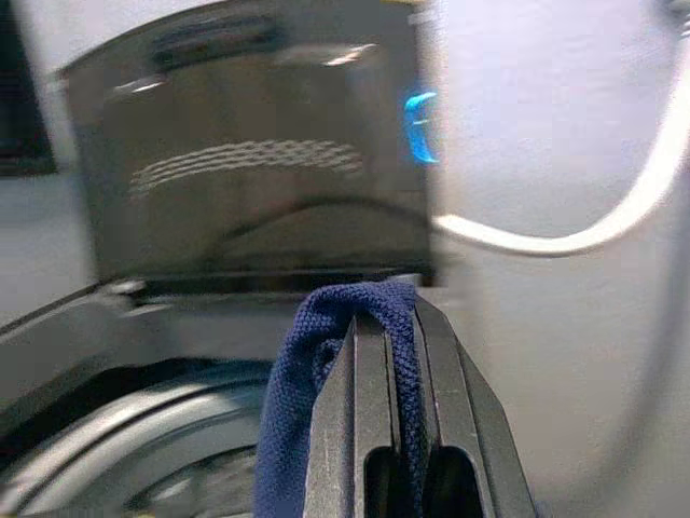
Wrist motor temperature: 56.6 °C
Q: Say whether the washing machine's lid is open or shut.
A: The lid is open.
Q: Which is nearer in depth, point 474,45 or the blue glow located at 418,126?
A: The blue glow located at 418,126
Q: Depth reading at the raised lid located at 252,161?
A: About 18.5 in
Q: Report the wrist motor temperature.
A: 56.6 °C
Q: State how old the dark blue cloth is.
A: Can't tell from the photo.
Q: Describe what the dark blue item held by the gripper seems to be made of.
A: It seems to be made of knitted or woven fabric.
